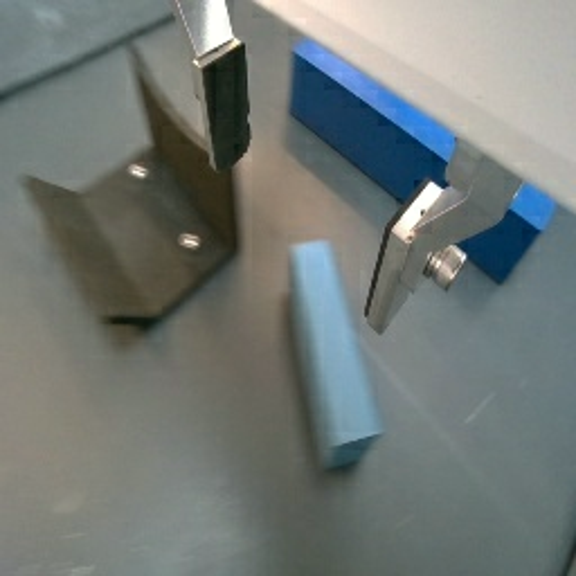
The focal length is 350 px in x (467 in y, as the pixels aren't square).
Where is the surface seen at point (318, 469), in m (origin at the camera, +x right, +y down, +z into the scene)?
(0.022, 0.082, 0.212)

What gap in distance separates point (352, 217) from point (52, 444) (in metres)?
0.247

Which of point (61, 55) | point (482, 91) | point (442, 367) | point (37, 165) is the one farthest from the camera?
point (61, 55)

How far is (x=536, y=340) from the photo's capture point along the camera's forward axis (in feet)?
0.842

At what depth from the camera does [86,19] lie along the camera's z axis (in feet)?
1.219

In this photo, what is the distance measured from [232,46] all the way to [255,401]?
0.507 ft

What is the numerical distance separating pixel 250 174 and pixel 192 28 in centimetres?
17.6

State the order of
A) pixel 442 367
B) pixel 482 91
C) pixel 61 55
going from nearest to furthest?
pixel 482 91, pixel 442 367, pixel 61 55

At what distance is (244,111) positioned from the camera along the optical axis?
0.164 m

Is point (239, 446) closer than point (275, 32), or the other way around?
point (239, 446)

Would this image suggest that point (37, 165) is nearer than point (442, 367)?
No

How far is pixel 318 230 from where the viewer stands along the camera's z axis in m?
0.291

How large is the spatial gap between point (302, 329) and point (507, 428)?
14.3cm

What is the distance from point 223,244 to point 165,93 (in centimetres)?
17.0

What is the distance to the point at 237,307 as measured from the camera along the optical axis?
25.7 cm

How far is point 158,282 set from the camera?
0.254 metres

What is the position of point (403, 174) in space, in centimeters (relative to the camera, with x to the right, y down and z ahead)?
(10.2, -7.1, 29.2)

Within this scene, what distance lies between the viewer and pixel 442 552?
0.641 feet

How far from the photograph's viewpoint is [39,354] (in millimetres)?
234

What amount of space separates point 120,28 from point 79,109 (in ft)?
0.326

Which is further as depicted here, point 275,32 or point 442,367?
point 275,32

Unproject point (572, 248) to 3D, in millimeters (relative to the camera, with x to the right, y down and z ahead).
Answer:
(248, -25, 296)

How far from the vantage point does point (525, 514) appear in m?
0.206
